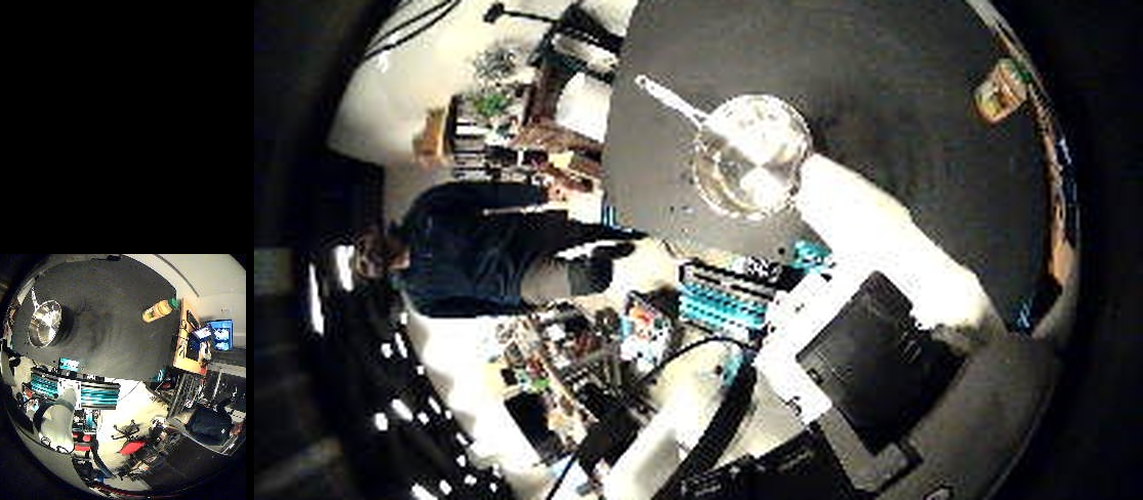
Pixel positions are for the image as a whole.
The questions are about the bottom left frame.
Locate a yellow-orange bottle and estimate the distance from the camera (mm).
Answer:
(159, 310), 217 mm

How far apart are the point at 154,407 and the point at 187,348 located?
1.638 metres

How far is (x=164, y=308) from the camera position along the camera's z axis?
0.639 ft

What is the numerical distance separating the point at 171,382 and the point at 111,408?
135.7cm

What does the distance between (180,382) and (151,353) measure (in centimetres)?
36.7

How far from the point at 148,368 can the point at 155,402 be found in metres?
1.225

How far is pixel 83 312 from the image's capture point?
248 millimetres

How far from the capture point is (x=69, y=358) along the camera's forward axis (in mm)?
297

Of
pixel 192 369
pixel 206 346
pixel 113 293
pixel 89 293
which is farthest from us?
pixel 206 346

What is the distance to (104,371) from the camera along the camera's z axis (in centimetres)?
35.9

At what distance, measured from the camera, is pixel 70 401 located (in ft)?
1.056

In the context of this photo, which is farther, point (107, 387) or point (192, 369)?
point (192, 369)

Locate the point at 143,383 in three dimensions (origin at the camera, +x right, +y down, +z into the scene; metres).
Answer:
(0.396, 0.136, 1.471)

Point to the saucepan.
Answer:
(45, 324)

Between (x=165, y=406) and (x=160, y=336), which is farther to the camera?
(x=165, y=406)

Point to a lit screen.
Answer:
(219, 334)

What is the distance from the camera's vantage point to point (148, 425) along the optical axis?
2047 mm

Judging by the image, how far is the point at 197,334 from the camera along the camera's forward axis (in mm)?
466

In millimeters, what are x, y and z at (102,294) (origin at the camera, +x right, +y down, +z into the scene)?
(-118, -378, 236)

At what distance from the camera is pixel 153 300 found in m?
0.305
